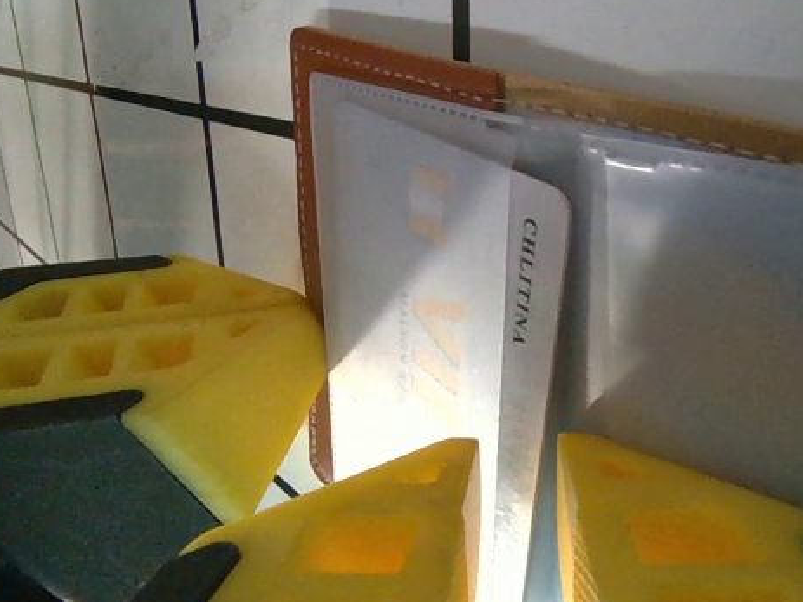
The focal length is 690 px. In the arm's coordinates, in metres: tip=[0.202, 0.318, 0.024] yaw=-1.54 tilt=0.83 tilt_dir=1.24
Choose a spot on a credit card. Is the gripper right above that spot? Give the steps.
Credit card: at (443, 299)
Spot straight below the gripper: (550, 453)
Error right in the image ~ -0.020 m
Error up in the image ~ 0.019 m
Image right, in the arm's axes = (cos(yaw), sin(yaw)) = (cos(-1.54), sin(-1.54)) = (0.031, -1.000)
Image up, in the arm's axes = (-sin(yaw), cos(yaw)) = (1.000, 0.031)
Move = error right * image right + error up * image up = -0.020 * (0.031, -1.000) + 0.019 * (1.000, 0.031) = (0.018, 0.021) m
New position = tip + move = (0.202, 0.318) + (0.018, 0.021) = (0.220, 0.339) m
Distance to move = sqrt(0.018**2 + 0.021**2) = 0.028 m
Lined up (within 0.02 m)? 0.028 >= 0.02, so no
